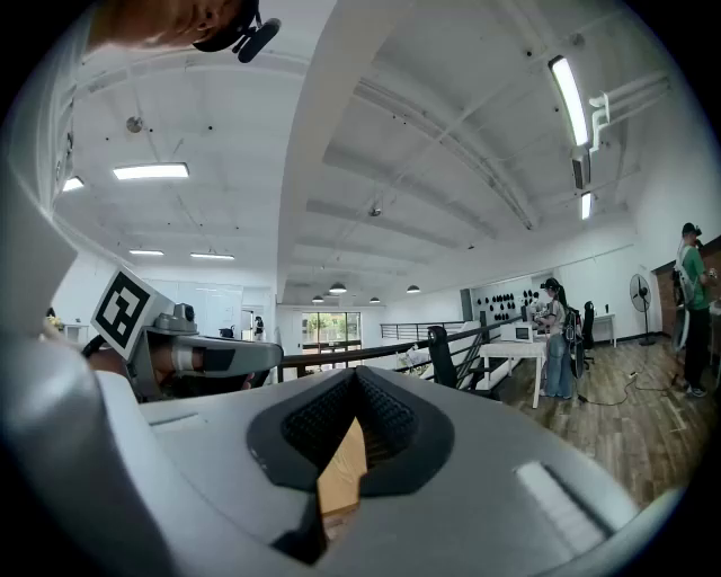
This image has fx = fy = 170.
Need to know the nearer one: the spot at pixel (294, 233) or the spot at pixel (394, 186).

the spot at pixel (294, 233)

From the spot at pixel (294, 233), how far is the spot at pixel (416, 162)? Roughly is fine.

2.3 meters

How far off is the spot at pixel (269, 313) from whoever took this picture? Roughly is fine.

5.2 meters

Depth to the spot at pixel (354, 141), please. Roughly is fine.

2.0 meters

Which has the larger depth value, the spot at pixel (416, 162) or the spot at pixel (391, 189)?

the spot at pixel (391, 189)

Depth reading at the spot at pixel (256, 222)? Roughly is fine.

3.7 meters

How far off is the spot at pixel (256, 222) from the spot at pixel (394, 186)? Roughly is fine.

3.3 meters

